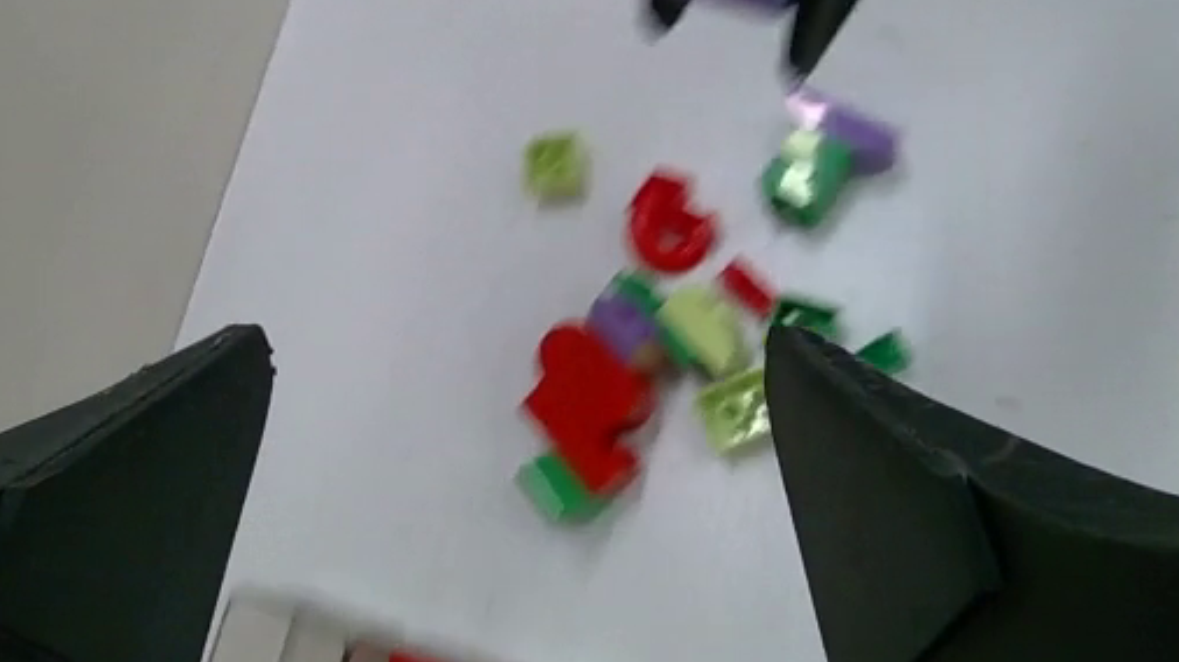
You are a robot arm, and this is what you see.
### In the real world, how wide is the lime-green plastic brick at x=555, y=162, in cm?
I'd say 3.8 centimetres.

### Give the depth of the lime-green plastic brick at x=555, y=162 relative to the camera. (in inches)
Depth: 21.6 inches.

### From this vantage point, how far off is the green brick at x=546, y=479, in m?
Close to 0.454 metres.

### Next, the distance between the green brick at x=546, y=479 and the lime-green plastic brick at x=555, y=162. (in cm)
Straight line: 19.1 centimetres.

